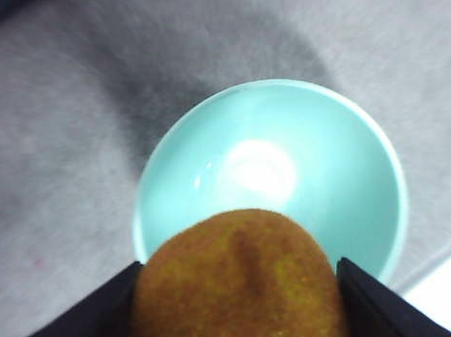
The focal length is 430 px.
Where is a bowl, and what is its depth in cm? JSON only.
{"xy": [263, 168], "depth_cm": 23.9}
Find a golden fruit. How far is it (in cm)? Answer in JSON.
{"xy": [241, 306], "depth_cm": 9.2}
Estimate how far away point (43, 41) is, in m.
0.217
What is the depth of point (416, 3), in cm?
23.9
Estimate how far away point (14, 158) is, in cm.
22.4
